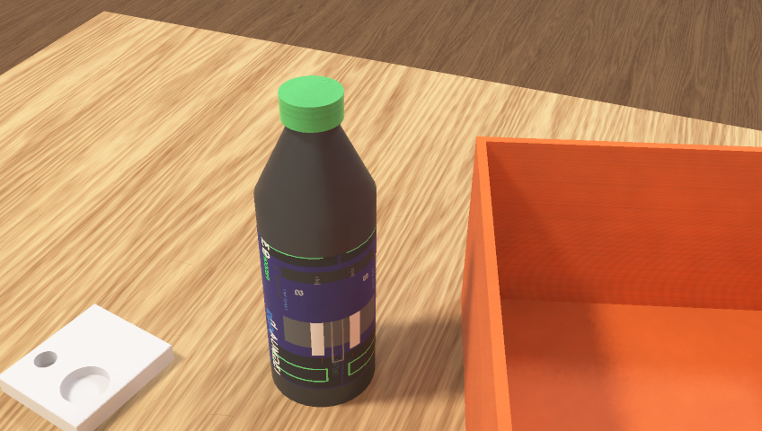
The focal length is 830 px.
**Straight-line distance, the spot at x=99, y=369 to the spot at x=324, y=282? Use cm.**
16

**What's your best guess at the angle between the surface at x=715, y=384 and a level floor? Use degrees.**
0

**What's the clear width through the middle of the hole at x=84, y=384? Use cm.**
3

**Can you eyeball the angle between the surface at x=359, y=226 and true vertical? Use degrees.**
0

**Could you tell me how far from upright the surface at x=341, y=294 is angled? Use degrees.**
0

